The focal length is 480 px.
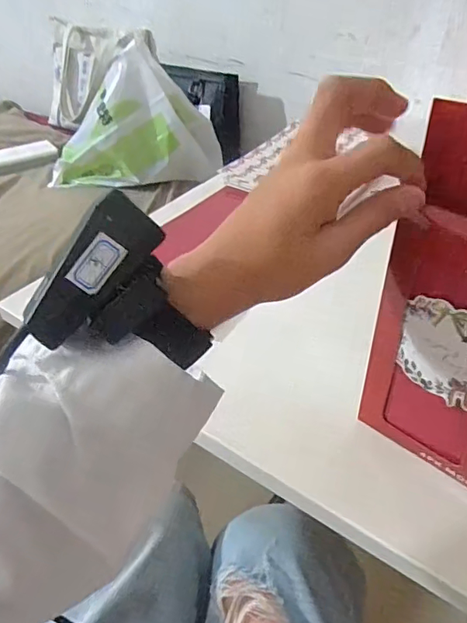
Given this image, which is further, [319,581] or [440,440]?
[319,581]

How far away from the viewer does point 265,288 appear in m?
0.239

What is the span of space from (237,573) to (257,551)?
0.074ft

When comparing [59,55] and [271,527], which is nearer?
[271,527]

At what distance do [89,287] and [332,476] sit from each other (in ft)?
0.818

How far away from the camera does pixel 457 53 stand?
0.772 meters

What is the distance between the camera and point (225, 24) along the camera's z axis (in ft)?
3.301

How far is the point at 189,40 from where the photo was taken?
105.0cm

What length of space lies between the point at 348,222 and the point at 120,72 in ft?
2.444

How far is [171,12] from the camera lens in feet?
3.401

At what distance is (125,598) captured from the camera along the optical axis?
34.5cm

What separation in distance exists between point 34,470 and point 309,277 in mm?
149

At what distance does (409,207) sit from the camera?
23.4 cm

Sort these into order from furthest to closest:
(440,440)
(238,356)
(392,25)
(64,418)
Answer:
(392,25)
(238,356)
(440,440)
(64,418)

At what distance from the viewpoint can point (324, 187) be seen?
0.727ft

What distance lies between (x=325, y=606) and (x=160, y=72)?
33.02 inches

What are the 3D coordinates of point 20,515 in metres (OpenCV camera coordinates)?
(-0.084, 0.080, 0.190)

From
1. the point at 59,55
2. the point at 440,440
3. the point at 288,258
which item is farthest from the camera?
the point at 59,55

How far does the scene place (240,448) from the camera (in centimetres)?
35.6

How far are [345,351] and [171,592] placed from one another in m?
0.227

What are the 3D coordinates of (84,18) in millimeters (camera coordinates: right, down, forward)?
(-384, -754, 1240)

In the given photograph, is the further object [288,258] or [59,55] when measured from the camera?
[59,55]

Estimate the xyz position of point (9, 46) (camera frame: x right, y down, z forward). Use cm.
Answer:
(-67.6, -80.1, 145.6)
